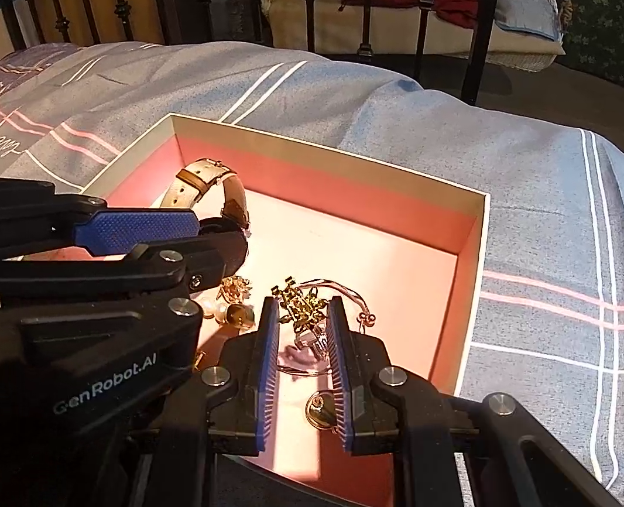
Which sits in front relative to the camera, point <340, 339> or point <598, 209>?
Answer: That's point <340, 339>.
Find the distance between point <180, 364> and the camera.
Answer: 7.6 centimeters, roughly.
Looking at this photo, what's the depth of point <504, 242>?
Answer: That's 20.0 centimeters.
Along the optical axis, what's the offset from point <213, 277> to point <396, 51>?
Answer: Approximately 89.6 centimeters.
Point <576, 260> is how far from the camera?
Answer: That's 18.9 centimeters.
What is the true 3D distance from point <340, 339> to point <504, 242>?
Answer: 15.4 centimeters or so.
